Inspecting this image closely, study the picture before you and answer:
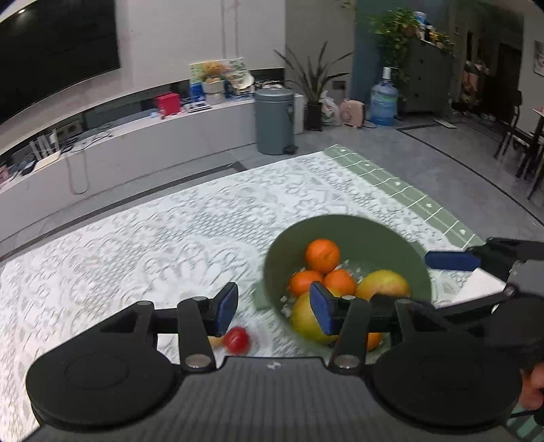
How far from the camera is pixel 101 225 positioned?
1.447 feet

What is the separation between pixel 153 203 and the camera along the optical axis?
496 millimetres

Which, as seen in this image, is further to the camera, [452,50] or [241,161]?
[452,50]

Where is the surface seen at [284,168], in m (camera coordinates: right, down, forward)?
(0.026, -0.140, 0.591)

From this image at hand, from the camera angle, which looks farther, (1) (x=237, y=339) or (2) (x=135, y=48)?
(2) (x=135, y=48)

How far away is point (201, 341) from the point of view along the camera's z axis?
0.234ft

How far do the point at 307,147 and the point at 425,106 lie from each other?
6.370 feet

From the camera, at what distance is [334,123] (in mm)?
1976

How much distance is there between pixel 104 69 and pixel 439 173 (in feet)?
7.386

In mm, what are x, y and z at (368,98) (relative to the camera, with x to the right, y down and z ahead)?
(983, -1340, 2260)

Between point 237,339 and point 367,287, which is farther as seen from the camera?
point 367,287

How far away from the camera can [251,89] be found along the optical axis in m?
1.564

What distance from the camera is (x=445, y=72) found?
86.33 inches

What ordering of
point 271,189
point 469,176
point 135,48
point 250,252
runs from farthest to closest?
point 469,176 > point 135,48 > point 271,189 > point 250,252

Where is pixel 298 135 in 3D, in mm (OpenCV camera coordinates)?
(184, -684, 1812)

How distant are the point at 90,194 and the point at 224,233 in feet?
4.365

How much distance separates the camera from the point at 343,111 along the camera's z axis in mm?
1967

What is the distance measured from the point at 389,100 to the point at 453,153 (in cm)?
75.8

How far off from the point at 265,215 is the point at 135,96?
1500 mm

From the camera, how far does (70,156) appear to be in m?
1.054

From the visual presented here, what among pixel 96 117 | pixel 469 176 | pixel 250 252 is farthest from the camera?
pixel 469 176

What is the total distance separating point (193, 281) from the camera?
347 mm

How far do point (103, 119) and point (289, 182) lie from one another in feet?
4.941
